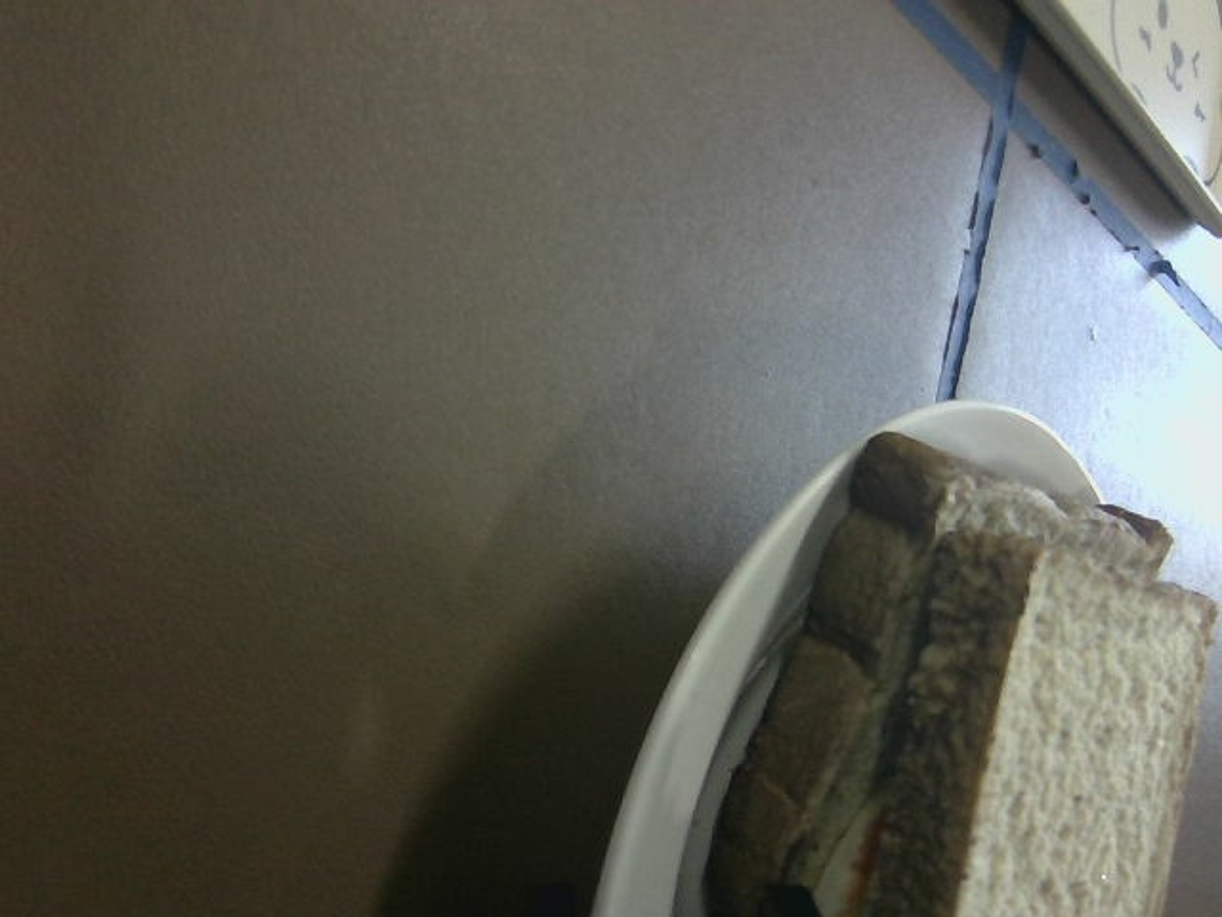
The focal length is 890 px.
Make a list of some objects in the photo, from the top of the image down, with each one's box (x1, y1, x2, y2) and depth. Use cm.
1. white plate: [1022, 0, 1222, 235], 30.5 cm
2. white plate: [594, 401, 1100, 917], 13.1 cm
3. sandwich: [706, 434, 1216, 917], 14.2 cm

